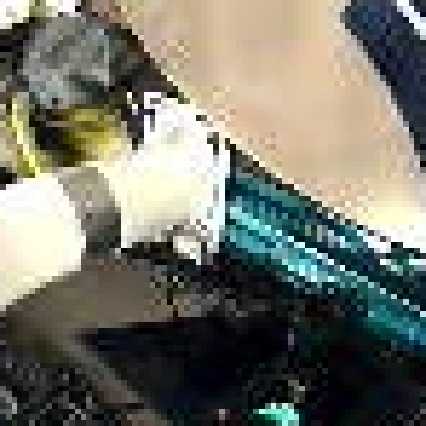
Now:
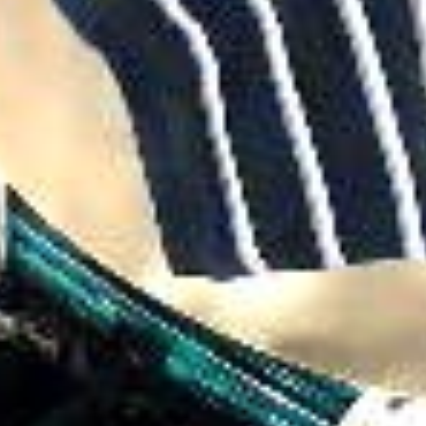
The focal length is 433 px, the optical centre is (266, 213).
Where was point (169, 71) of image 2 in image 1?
[423, 70]
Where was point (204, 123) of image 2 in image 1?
out of view
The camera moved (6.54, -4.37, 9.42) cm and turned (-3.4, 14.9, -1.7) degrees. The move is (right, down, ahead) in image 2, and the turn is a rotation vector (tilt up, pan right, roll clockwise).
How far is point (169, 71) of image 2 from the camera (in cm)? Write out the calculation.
In image 1: (423, 70)
Lens distortion: too large to triangulate
Estimated depth ≈ 15.2 cm
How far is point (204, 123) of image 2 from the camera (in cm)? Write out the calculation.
In image 1: out of view, so can't triangulate
Estimated depth ≈ 15.2 cm
